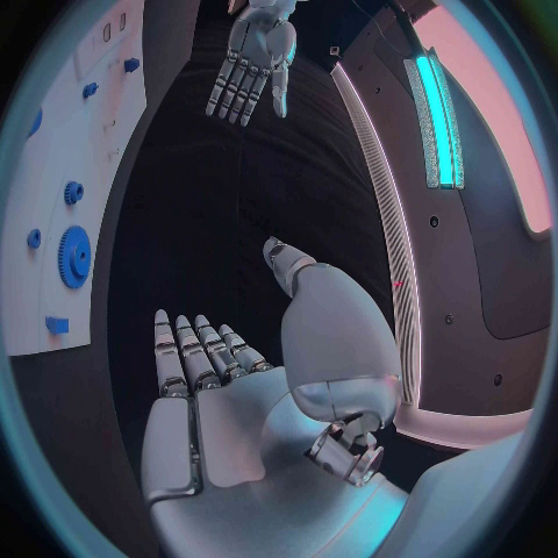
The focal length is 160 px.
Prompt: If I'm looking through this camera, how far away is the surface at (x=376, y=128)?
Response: About 113.0cm

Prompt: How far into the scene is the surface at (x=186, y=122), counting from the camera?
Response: About 51.2cm

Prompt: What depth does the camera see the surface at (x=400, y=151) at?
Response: About 95.0cm

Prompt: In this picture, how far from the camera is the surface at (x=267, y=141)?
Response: About 69.1cm

